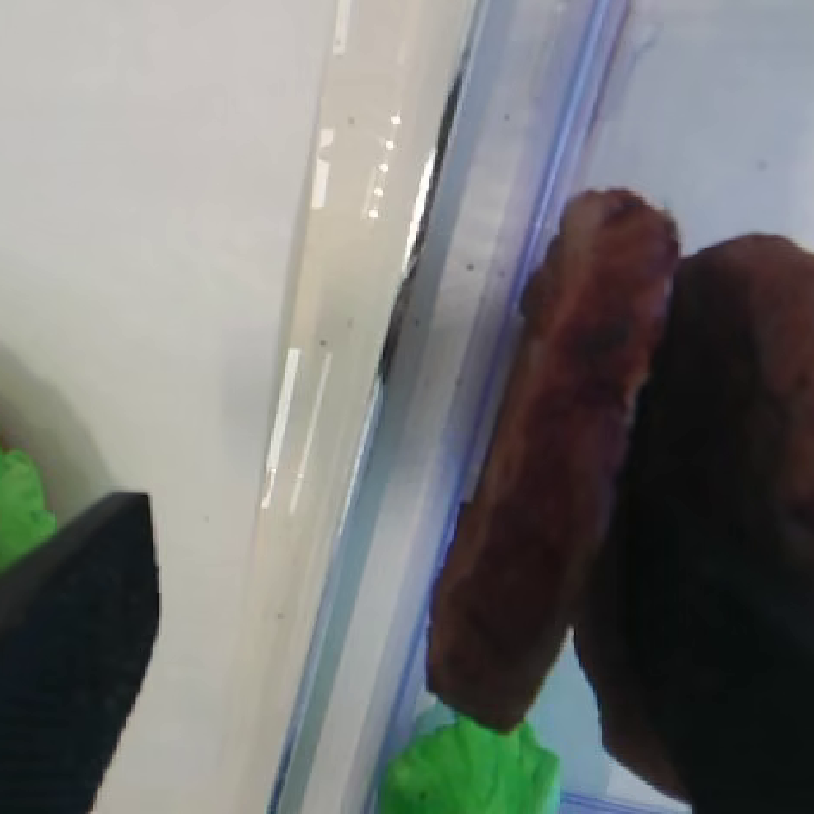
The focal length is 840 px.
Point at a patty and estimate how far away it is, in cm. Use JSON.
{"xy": [532, 530], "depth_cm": 10.3}
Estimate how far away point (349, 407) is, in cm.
19.6
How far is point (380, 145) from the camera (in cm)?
17.8
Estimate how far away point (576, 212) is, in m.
0.123
